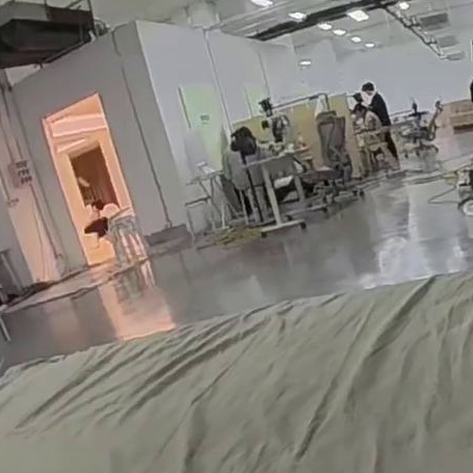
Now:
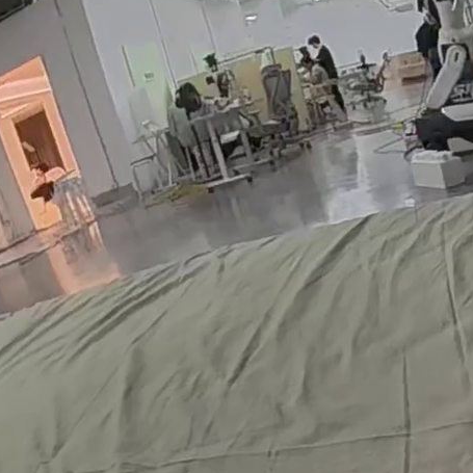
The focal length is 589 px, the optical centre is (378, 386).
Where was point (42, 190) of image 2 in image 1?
[95, 226]
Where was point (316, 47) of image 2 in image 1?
[370, 94]
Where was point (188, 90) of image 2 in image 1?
[244, 134]
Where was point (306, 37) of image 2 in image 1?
[359, 84]
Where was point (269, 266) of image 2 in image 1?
[333, 327]
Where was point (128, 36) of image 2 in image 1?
[185, 78]
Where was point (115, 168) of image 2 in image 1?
[169, 208]
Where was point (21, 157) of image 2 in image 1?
[76, 192]
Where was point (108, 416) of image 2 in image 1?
out of view
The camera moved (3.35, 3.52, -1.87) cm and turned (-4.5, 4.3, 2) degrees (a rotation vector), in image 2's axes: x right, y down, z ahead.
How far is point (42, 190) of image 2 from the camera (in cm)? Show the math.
Match in image 1: (95, 226)
Lens distortion: too large to triangulate
Depth by eye ≈ 653.1 cm
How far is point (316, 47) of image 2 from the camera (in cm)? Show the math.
Match in image 1: (370, 94)
Lens distortion: too large to triangulate
Depth by eye ≈ 633.0 cm
